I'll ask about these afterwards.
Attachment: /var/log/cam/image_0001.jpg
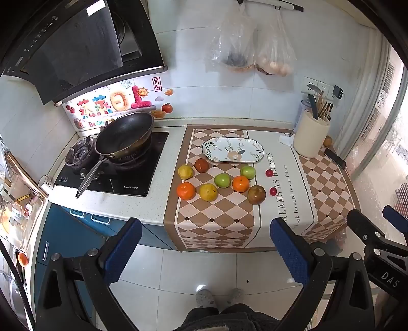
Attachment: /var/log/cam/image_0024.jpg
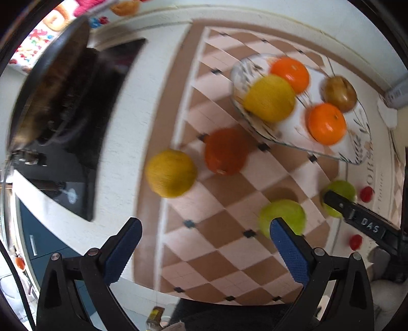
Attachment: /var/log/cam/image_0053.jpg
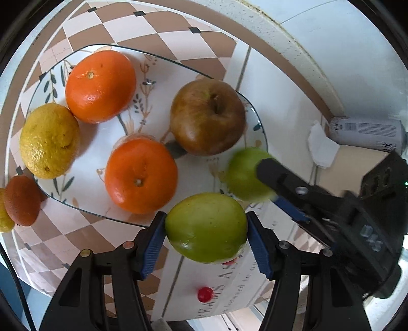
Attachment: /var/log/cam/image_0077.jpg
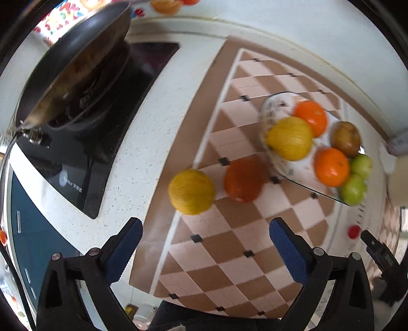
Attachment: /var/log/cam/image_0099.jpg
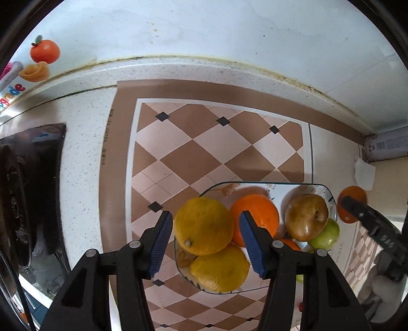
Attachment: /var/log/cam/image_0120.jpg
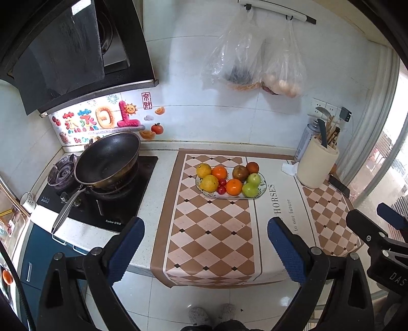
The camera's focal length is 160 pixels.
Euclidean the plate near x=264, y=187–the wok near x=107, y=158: 694 mm
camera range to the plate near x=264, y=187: 582 mm
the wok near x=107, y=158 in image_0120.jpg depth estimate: 617 mm
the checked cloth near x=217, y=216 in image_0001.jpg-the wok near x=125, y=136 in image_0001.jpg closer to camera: the checked cloth
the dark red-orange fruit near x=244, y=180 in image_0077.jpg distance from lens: 182 mm
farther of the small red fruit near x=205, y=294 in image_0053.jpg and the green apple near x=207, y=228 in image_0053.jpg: the small red fruit
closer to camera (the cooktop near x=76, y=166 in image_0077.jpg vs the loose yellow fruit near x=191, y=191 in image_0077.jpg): the loose yellow fruit
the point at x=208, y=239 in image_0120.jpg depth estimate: 462 mm
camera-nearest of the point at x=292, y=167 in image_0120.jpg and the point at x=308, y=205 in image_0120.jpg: the point at x=308, y=205 in image_0120.jpg
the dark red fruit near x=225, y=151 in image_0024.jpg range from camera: 159 mm
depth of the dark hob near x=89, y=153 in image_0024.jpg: 227 mm
